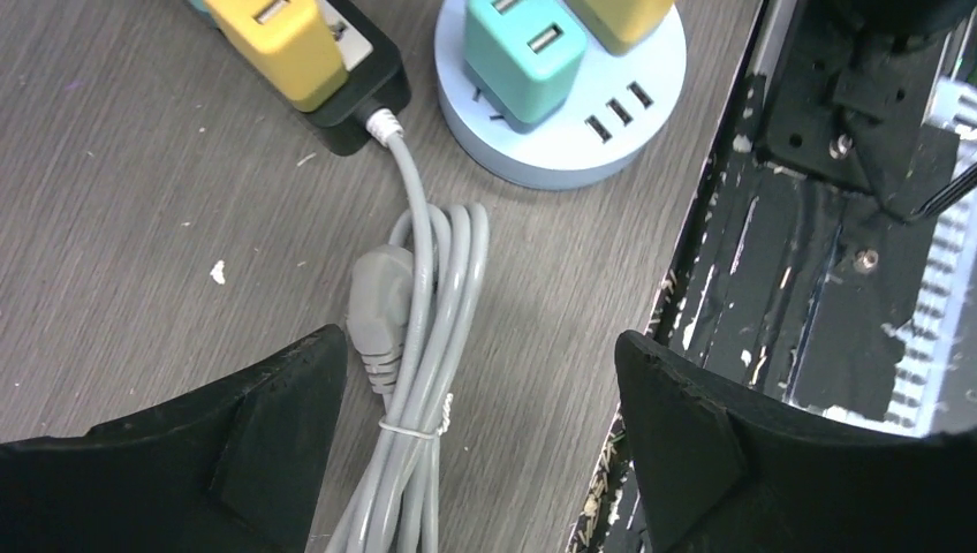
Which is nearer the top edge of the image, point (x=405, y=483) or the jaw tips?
The jaw tips
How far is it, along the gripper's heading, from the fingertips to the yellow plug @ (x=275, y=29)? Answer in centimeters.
8.0cm
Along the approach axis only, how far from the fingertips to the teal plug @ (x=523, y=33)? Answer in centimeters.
8.2cm
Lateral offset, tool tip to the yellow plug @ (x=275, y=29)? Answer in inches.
Left by 2.6in
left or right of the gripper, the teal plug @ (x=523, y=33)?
Right
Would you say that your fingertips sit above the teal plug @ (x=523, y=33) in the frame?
No
